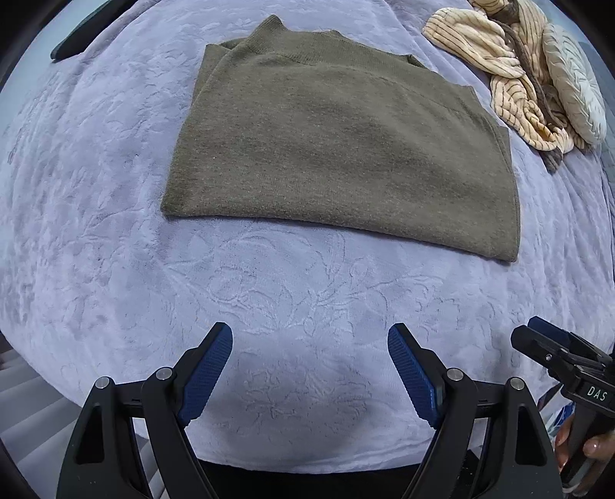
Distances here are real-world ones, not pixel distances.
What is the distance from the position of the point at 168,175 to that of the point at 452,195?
0.283m

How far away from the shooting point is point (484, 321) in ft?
0.711

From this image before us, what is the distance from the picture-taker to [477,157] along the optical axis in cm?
22.1

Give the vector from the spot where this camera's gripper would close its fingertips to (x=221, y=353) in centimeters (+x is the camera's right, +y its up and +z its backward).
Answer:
(-4.2, -1.0, 2.7)

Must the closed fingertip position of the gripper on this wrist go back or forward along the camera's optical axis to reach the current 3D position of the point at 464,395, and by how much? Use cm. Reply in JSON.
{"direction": "back", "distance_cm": 7.4}

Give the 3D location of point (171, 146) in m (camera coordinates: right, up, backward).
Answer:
(-0.142, 0.119, -0.193)

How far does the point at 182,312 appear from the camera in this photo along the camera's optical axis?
17.9 centimetres

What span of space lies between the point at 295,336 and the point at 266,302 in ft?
0.121

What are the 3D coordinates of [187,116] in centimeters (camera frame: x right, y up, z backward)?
(-12.0, 14.3, -17.9)

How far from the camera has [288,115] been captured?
197 mm

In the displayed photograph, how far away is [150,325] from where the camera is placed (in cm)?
17.3

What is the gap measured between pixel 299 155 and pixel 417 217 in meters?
0.123

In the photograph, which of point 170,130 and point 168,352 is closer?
point 168,352

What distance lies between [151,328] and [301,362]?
13.8cm

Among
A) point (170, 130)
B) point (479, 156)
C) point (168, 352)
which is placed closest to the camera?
point (168, 352)

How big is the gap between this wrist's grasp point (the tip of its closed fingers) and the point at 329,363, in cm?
8.1

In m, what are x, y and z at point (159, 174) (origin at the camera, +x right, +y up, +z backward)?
(-0.148, 0.086, -0.190)

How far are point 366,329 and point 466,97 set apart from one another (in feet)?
1.191

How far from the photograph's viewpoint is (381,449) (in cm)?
18.6

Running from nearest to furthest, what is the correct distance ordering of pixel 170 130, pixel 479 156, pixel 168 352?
pixel 168 352 → pixel 170 130 → pixel 479 156

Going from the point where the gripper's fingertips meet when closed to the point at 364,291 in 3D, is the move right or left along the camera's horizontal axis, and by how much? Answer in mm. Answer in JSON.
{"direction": "right", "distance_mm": 49}

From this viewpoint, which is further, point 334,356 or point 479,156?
point 479,156

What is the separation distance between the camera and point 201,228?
190 mm

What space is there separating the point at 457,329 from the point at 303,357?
16.6 centimetres

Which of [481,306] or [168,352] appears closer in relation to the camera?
[168,352]

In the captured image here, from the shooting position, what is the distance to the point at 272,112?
0.194 m

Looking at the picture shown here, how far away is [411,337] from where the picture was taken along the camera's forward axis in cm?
9.7
